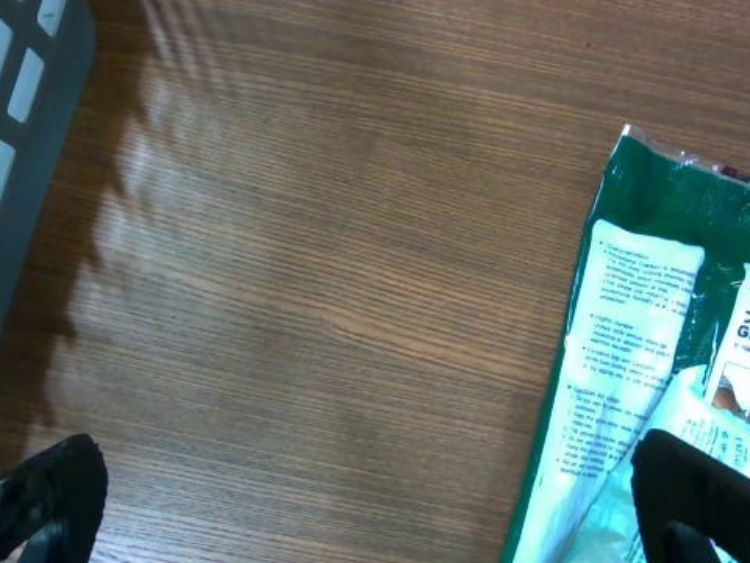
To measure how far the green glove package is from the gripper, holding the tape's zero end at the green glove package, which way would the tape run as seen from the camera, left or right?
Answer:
Left
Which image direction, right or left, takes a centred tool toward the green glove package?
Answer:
Right
